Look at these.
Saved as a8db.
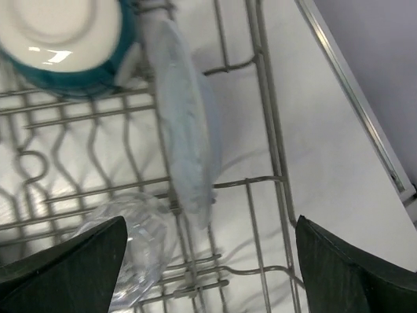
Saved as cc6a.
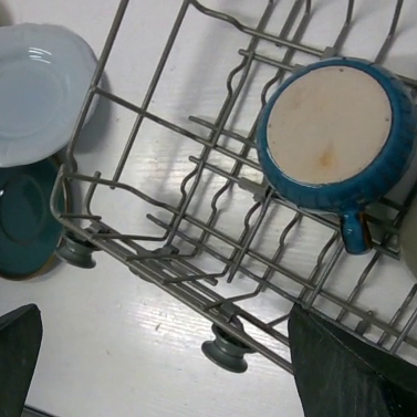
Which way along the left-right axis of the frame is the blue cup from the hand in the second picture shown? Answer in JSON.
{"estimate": "right"}
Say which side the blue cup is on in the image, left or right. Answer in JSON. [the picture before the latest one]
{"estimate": "left"}
